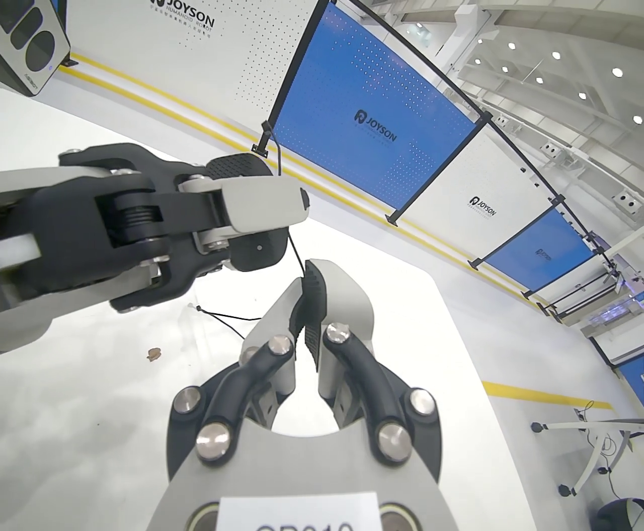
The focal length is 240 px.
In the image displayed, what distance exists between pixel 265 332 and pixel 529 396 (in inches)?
99.47

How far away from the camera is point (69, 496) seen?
153 millimetres

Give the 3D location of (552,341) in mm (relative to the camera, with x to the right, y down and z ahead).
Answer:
(3011, 911, 2719)

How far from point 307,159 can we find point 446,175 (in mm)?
1314

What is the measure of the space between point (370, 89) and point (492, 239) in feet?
7.189

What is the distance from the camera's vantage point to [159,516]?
51mm

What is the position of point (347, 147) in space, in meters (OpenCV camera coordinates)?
(0.342, -0.998, 2.018)

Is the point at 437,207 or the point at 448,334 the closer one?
the point at 448,334

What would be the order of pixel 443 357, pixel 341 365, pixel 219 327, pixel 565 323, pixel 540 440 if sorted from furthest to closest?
1. pixel 565 323
2. pixel 540 440
3. pixel 443 357
4. pixel 219 327
5. pixel 341 365

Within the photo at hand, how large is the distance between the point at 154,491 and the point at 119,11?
2.232m

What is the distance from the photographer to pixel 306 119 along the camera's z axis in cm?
184.7

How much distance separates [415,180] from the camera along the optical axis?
7.308 feet

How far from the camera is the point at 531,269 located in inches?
114.29

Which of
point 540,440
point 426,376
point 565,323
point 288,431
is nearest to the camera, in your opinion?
point 288,431

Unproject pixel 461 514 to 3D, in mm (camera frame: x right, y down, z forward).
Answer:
(198, 313, 280)

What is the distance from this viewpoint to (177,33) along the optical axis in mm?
1389

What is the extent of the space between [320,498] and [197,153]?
6.014 feet

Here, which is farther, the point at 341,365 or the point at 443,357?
the point at 443,357

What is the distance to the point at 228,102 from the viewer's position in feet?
5.536

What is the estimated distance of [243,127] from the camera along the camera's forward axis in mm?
1808

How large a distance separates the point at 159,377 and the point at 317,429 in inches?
6.78

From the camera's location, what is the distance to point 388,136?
6.395ft

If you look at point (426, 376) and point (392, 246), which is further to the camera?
point (392, 246)
